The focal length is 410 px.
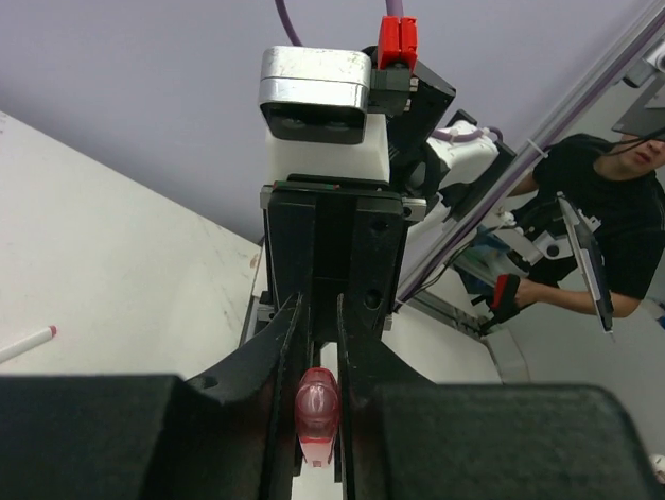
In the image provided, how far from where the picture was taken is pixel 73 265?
51.3 cm

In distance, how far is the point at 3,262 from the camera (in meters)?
0.463

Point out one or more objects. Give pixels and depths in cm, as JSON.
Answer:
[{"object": "table", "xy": [121, 260], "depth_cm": 56.3}, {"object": "thin white pen", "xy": [23, 345], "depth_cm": 40.7}]

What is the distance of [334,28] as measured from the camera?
2.037 ft

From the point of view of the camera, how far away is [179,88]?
0.671 m

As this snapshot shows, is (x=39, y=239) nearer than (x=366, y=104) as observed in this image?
No

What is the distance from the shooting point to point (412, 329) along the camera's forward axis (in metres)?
0.868

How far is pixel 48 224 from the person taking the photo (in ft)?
1.762

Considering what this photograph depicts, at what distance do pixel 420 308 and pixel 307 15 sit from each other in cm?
64.5

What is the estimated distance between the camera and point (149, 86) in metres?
0.668

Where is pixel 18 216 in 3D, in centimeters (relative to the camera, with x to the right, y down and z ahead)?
(-39.4, -4.3, 52.1)

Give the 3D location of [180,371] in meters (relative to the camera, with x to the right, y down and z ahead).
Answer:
(-0.180, 0.143, 0.490)

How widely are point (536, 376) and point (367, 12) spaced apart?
7.580 feet

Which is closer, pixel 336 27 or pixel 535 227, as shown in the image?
pixel 336 27

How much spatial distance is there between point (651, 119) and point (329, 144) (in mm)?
752

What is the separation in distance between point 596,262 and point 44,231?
2.459ft

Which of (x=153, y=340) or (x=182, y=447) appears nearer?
(x=182, y=447)

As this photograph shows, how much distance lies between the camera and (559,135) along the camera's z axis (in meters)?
0.672
